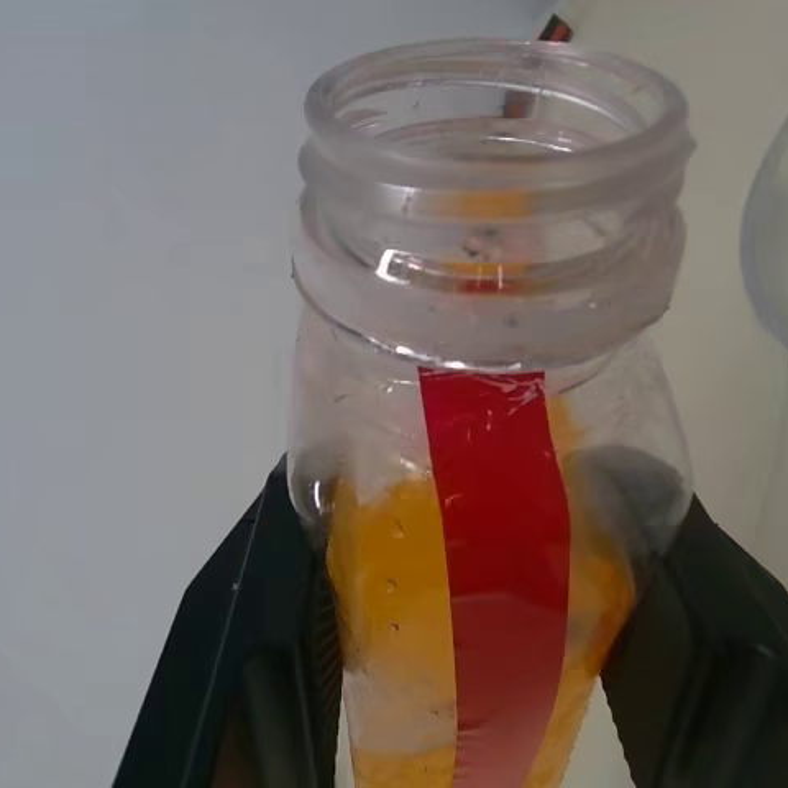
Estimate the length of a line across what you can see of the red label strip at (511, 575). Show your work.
True size ≈ 1.1 cm
Endpoints: (449, 581), (568, 570)
Size in the image = √((568 - 449)² + (581 - 570)²) = 120 px
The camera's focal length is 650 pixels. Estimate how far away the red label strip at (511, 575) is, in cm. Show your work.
Distance = focal length · true size / size in the image = 650 · 1.1 / 120 = 6.0 cm
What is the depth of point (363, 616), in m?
0.066
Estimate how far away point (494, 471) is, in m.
0.063
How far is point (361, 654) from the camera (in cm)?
7.0
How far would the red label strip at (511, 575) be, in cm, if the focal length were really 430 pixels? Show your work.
Distance = focal length · true size / size in the image = 430 · 1.1 / 120 = 3.9 cm
